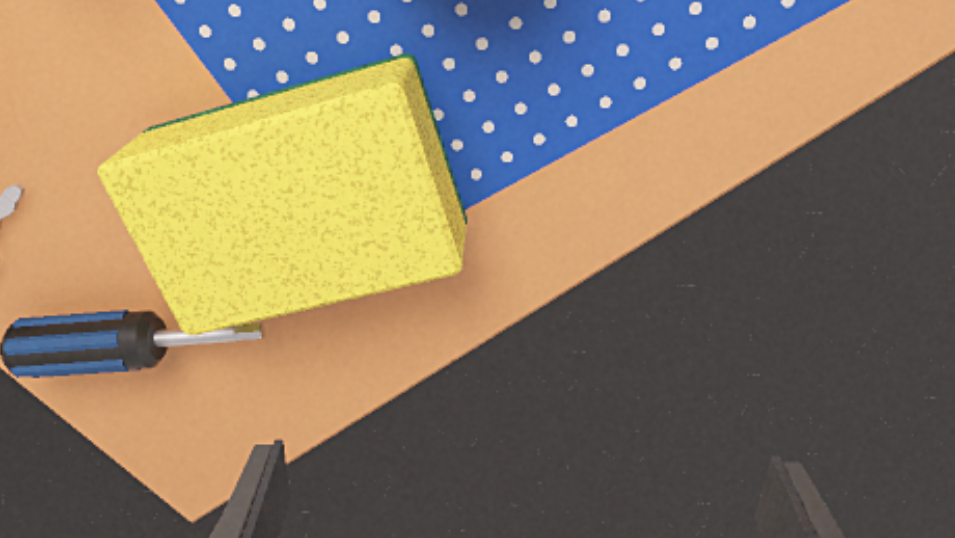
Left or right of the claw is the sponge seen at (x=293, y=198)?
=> Left
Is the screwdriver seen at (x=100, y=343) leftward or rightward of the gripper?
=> Left
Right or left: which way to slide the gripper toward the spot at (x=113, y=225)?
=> Left
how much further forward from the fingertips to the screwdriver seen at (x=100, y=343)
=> 5.4 inches
